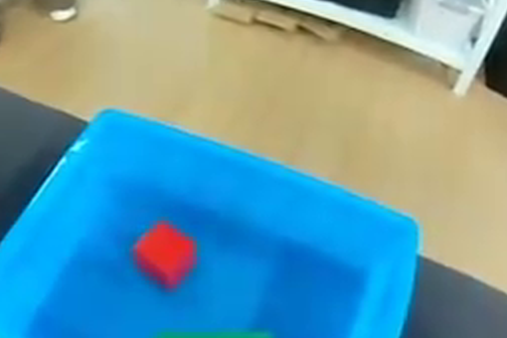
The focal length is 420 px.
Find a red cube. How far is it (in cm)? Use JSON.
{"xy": [162, 253], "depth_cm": 27.1}
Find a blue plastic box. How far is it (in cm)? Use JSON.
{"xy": [309, 263], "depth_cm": 30.2}
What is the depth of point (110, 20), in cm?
164.2
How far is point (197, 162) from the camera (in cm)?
27.8
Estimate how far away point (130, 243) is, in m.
0.30
